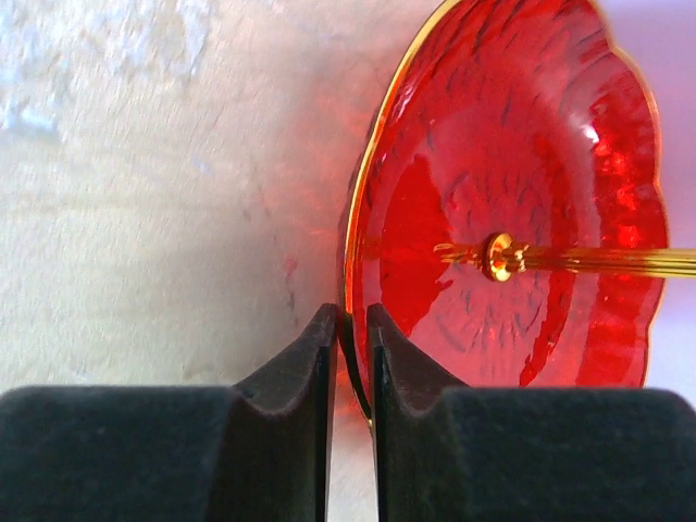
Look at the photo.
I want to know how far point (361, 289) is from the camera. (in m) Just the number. 0.159
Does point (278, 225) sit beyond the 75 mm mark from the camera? yes
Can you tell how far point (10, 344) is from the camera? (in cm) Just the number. 10.4
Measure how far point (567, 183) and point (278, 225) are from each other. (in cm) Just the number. 17.4
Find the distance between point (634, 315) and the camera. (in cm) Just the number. 25.4
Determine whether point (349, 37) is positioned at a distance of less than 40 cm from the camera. yes
